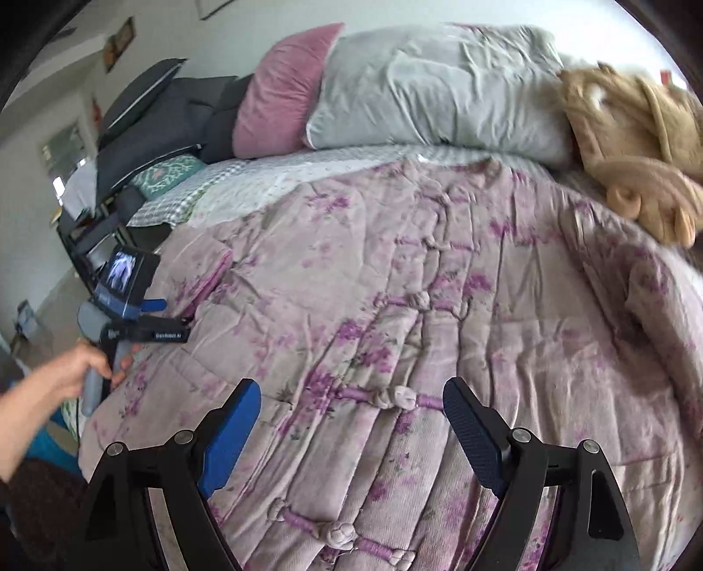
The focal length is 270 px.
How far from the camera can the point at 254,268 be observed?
12.54 inches

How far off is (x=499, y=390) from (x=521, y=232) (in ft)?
0.87

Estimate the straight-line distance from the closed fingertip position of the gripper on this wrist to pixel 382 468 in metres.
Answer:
0.08

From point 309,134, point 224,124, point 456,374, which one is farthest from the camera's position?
point 224,124

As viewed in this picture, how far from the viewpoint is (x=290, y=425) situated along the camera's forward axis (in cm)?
19.4

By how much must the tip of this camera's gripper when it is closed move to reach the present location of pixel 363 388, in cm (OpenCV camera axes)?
(0.7, 3.0, 8.0)

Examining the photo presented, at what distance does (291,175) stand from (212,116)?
939 millimetres

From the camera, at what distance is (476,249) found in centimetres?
33.0

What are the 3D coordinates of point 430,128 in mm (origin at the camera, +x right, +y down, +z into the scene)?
(226, -514, 647)

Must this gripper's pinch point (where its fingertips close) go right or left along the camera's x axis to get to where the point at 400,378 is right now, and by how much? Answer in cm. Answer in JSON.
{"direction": "right", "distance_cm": 3.7}

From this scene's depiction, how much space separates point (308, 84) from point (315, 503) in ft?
3.80

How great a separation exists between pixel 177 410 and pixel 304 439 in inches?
5.36

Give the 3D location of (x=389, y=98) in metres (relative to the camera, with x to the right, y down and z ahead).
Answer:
(0.110, -0.609, 0.624)

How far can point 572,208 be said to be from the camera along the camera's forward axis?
295mm

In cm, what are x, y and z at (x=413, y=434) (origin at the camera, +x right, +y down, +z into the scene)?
(4.3, 9.3, 17.4)

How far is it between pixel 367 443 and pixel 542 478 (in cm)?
14.4

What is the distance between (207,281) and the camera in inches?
14.18

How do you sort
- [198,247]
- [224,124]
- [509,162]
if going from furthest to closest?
[224,124]
[509,162]
[198,247]

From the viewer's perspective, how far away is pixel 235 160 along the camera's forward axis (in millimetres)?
1027

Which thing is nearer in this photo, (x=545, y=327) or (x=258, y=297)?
(x=545, y=327)

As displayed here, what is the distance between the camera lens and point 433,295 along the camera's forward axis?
0.926 ft

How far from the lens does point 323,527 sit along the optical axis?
0.13 m

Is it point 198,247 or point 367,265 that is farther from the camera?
point 198,247

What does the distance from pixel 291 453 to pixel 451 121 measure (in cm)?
83.3

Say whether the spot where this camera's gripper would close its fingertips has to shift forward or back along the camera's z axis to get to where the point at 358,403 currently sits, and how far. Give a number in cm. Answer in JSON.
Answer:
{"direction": "forward", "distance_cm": 7.0}

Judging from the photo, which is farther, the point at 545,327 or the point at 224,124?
the point at 224,124

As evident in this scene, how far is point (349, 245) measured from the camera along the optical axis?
0.35 m
